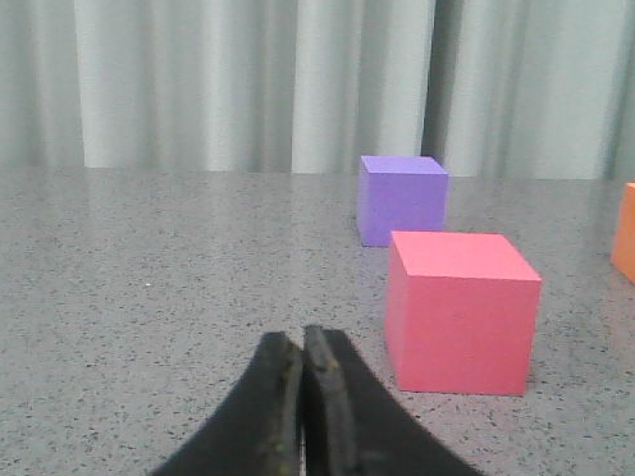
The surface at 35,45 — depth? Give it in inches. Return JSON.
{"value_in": 26.7}

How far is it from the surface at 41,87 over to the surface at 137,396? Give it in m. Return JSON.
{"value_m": 0.520}

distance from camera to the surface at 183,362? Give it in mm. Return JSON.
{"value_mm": 318}

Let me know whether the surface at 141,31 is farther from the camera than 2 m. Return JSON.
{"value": false}

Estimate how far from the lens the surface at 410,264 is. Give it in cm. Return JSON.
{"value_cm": 29.6}

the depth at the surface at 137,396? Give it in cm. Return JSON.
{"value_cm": 29.0}

